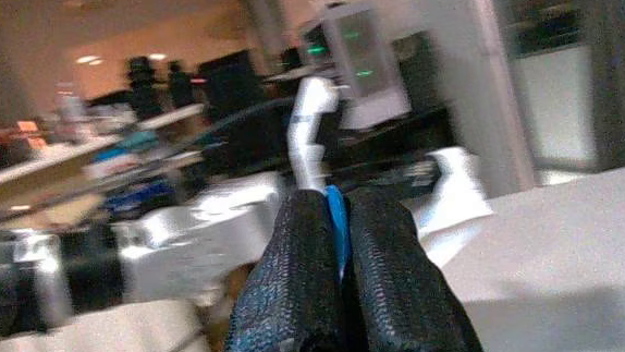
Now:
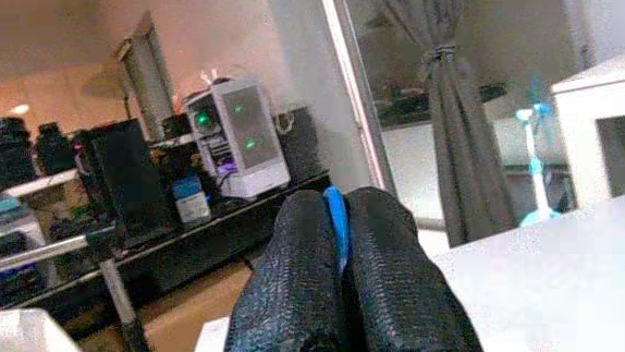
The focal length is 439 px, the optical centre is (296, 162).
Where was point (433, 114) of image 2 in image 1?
[588, 28]
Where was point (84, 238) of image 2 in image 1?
[200, 156]
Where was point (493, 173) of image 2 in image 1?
out of view
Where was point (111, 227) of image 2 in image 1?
[224, 146]
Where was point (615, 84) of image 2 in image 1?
out of view
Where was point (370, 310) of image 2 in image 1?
on the gripper
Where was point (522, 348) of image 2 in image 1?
out of view
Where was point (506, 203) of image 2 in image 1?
out of view
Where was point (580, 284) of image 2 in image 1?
out of view
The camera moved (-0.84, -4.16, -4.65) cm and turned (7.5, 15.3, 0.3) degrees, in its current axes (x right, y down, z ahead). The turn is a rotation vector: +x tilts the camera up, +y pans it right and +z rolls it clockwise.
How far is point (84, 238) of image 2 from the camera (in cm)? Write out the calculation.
Same point in image 1: (200, 156)
Lens distortion: small
Without the rotation = (200, 156) rotated by (-7.5, -15.3, -0.3) degrees = (65, 217)
Disparity in y = 217 - 238 = -21 px
Pixels from centre = 217 - 162 = 55 px
Depth = (focal length × move down - pixels from centre × move ahead) / disparity = (439 × (-4.16) - 55 × (-4.65)) / (-21) = (-1826.24 - (-255.75)) / (-21) = -1570.49 / (-21) = 74.8 cm
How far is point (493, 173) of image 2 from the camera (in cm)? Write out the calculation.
Same point in image 1: out of view, so can't triangulate
Estimated depth ≈ 130.9 cm
